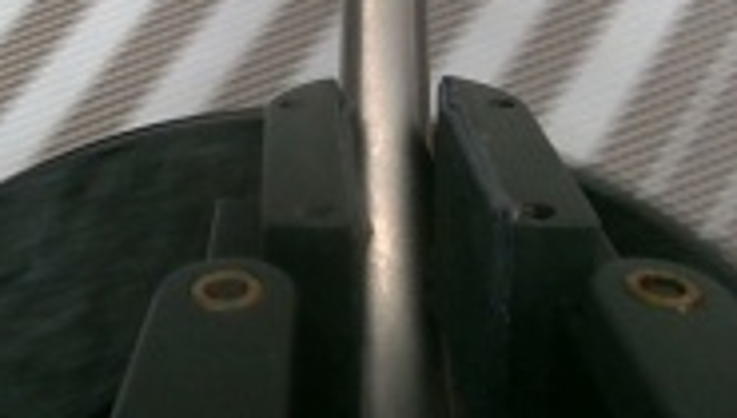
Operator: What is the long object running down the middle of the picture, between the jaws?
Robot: A shiny metal rod
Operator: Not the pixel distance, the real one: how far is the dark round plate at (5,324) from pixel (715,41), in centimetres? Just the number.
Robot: 14
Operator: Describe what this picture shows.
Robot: A shiny metal rod runs upright between two dark gripper jaws, with a dark rounded surface and brown and white stripes behind them.
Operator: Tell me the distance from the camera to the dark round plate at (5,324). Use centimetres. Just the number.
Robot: 14
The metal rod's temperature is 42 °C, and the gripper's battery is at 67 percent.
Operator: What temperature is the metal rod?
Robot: The metal rod is at 42 °C.
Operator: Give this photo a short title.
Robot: Metal Rod Between Gripper Jaws
